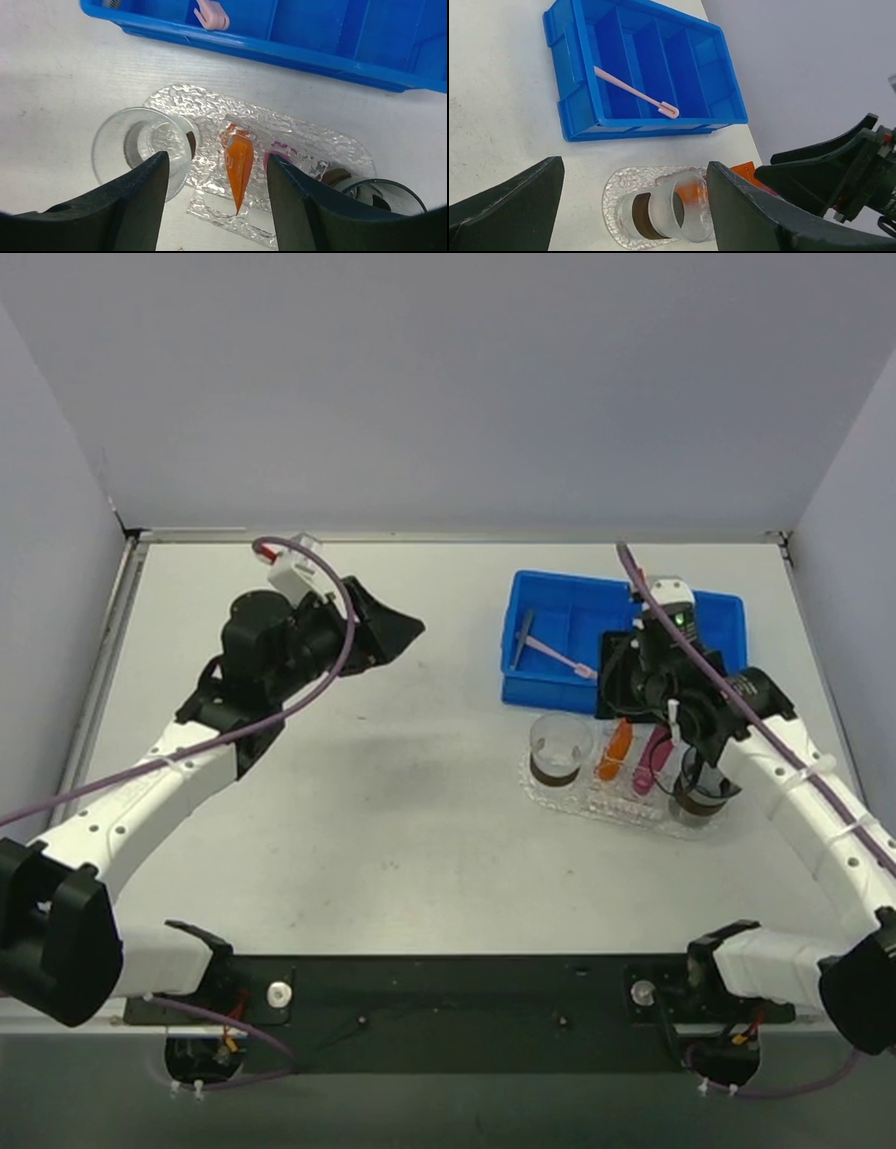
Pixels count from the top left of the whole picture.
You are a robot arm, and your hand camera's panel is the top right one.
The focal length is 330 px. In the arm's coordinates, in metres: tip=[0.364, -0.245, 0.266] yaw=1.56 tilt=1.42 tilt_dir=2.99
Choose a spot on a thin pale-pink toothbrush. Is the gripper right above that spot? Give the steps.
Thin pale-pink toothbrush: pixel (634, 92)
Going straight down, the gripper lands at: (466, 230)
Gap right in the picture ≈ 0.148 m
Gap up in the picture ≈ 0.194 m
Picture right, in the arm's axes = (cos(yaw), sin(yaw)) = (cos(1.56), sin(1.56)) = (0.011, 1.000)
Picture up, in the arm's axes = (-sin(yaw), cos(yaw)) = (-1.000, 0.011)
Move = gap right · picture right + gap up · picture up = 0.148 · (0.011, 1.000) + 0.194 · (-1.000, 0.011) = (-0.192, 0.150) m
Target = tip + move = (0.364, -0.245) + (-0.192, 0.150) = (0.172, -0.095) m
Length of the move = √((-0.192)² + 0.150²) = 0.244 m
Lined up (within 0.02 m)? 0.244 ≥ 0.02, so no
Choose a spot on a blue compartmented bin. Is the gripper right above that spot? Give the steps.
Blue compartmented bin: pixel (568, 19)
Going straight down, the gripper lands at: (466, 230)
Gap right in the picture ≈ 0.036 m
Gap up in the picture ≈ 0.250 m
Picture right, in the arm's axes = (cos(yaw), sin(yaw)) = (cos(1.56), sin(1.56)) = (0.011, 1.000)
Picture up, in the arm's axes = (-sin(yaw), cos(yaw)) = (-1.000, 0.011)
Move = gap right · picture right + gap up · picture up = 0.036 · (0.011, 1.000) + 0.250 · (-1.000, 0.011) = (-0.250, 0.039) m
Target = tip + move = (0.364, -0.245) + (-0.250, 0.039) = (0.114, -0.206) m
Length of the move = √((-0.250)² + 0.039²) = 0.253 m
Lined up (within 0.02 m)? 0.253 ≥ 0.02, so no
